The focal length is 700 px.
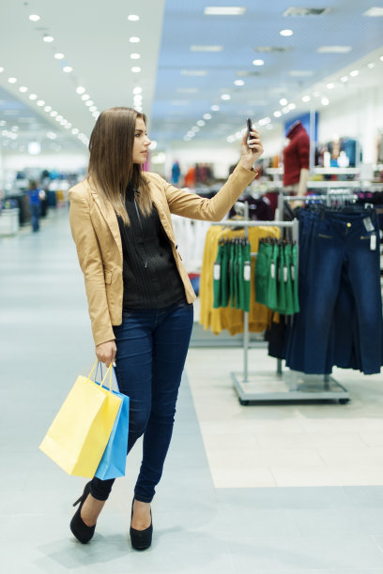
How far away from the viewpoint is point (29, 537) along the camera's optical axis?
8.64 ft

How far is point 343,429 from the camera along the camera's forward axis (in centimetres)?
385

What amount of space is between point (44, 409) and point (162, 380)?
190 centimetres

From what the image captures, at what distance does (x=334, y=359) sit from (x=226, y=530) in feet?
5.46

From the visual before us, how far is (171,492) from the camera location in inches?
119

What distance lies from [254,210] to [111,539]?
3984 millimetres

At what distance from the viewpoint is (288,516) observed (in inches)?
110

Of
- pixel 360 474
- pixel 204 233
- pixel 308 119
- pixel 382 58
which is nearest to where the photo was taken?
pixel 360 474

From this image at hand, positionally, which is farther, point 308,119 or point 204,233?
point 308,119

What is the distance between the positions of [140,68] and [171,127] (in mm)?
15747

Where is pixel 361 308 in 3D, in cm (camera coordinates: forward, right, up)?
(403, 99, -12)

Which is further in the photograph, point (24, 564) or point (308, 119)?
point (308, 119)

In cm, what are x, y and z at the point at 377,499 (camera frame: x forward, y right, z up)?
(298, 80, -91)

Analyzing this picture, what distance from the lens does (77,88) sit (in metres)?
16.5

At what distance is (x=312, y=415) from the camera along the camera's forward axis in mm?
4082

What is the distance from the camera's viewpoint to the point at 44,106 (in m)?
20.4

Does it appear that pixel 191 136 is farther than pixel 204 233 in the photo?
Yes

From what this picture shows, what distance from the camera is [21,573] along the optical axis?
2387mm

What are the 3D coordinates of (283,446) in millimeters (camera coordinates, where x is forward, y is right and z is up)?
(3580, 476, -823)

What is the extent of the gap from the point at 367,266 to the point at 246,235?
790 mm

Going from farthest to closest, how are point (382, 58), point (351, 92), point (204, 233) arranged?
point (351, 92), point (382, 58), point (204, 233)

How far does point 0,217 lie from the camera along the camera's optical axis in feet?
56.2

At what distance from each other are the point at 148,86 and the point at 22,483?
1402cm
